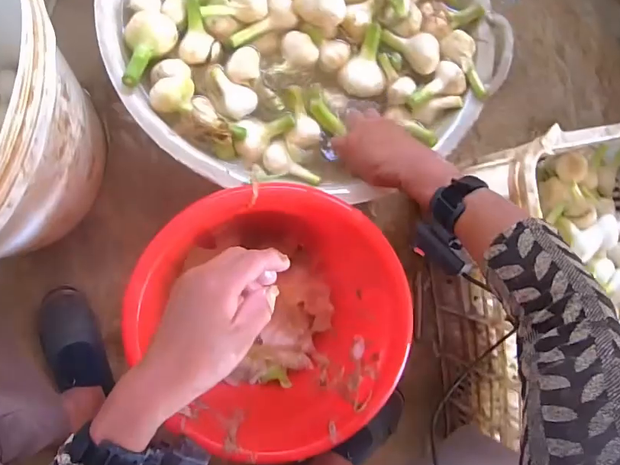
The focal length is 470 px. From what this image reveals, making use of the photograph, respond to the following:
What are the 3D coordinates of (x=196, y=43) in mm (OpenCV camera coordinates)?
(-135, -224, 514)

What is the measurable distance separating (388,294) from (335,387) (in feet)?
0.459

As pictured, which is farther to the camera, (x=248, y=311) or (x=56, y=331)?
(x=56, y=331)

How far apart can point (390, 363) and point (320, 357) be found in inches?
5.59

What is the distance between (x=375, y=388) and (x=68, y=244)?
455 mm

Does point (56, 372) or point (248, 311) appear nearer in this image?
point (248, 311)

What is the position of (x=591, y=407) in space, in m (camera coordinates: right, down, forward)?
(0.172, 0.112, 0.234)

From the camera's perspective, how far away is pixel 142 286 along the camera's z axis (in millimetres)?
421

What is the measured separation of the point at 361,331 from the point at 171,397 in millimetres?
310

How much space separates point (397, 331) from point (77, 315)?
429 mm

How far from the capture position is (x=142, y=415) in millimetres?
291

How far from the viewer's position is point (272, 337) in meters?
0.597

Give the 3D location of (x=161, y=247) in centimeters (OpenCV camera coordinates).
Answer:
(-14.0, 1.6, 42.7)

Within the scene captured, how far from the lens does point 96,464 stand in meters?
0.278

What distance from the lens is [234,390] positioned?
0.580 meters

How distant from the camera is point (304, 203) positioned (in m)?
0.470

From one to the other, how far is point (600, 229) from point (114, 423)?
635 mm

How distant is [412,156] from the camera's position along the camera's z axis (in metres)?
0.474

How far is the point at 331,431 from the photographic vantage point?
1.541ft

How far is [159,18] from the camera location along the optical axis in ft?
1.604
